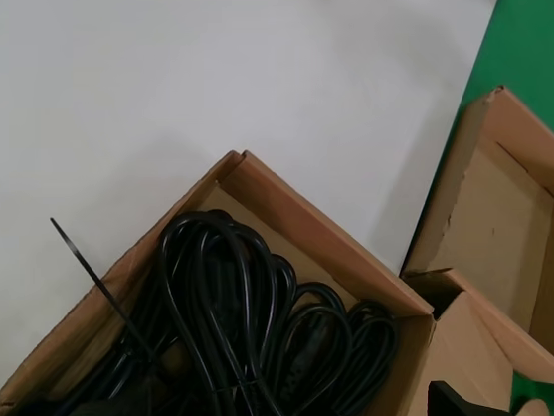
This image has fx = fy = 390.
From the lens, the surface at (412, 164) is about 39.4 centimetres away.
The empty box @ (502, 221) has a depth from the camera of 43.9 centimetres.
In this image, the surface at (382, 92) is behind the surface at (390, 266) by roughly 5.8 centimetres.
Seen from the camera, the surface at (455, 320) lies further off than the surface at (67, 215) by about 6.1 centimetres.
